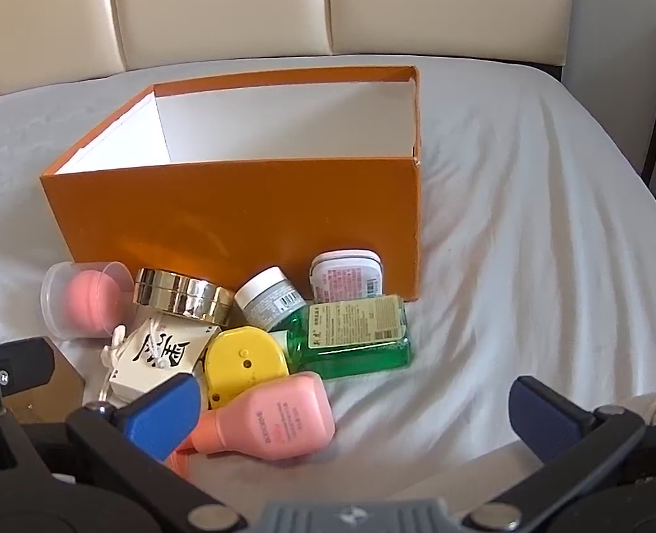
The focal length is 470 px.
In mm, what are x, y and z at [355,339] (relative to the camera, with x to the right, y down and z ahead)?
(17, 45, 295)

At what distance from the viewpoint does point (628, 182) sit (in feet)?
1.522

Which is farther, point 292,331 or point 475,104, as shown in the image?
point 475,104

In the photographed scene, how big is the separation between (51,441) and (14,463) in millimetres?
14

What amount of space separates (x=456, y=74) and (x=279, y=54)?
355 millimetres

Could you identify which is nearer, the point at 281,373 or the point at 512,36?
the point at 281,373

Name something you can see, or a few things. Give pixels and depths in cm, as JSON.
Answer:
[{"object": "green bottle", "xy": [355, 339], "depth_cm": 29.5}, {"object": "pink bottle", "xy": [272, 419], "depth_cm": 24.0}, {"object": "open orange box", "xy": [236, 223], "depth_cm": 32.2}, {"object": "yellow tape measure", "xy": [244, 365], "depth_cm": 28.5}]

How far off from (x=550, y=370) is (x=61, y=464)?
283 millimetres

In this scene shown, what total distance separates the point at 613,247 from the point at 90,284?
426 millimetres

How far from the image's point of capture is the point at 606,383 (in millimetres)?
266

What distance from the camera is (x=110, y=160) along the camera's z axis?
425 millimetres

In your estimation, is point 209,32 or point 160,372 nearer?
point 160,372

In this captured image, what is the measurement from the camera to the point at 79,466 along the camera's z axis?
0.079 meters

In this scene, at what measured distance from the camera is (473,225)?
0.412 meters

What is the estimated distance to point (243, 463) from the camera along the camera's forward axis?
0.847 ft

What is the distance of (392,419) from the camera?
27.2 centimetres

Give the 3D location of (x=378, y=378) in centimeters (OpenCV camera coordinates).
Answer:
(3.2, 7.1, 29.9)

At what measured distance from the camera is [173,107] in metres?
0.497
